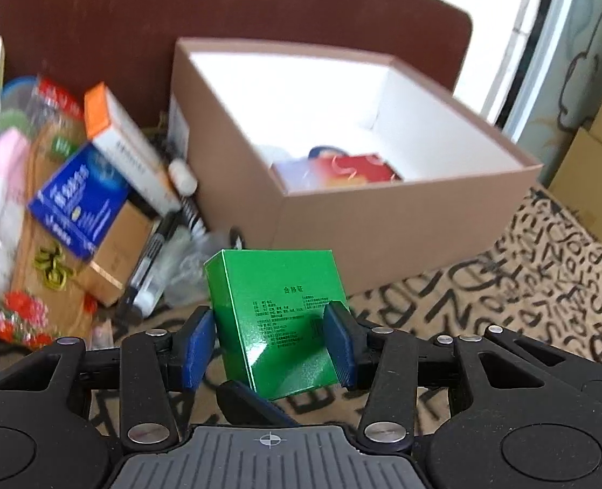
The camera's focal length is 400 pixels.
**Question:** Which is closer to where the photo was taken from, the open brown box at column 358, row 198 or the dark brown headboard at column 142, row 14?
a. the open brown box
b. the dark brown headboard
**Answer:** a. the open brown box

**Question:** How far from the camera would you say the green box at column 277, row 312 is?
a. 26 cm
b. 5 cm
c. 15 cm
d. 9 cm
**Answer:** c. 15 cm

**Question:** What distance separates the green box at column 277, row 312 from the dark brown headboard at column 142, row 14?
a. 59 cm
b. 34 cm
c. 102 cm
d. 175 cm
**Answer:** b. 34 cm

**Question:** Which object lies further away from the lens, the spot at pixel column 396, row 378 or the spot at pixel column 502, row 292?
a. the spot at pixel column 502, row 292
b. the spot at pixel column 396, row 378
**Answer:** a. the spot at pixel column 502, row 292

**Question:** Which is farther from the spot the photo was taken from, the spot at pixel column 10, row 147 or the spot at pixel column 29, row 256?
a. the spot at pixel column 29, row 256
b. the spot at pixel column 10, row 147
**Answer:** b. the spot at pixel column 10, row 147

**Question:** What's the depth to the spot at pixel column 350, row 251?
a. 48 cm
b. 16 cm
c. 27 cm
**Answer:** c. 27 cm

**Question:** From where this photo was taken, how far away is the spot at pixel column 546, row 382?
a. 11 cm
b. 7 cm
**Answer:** b. 7 cm

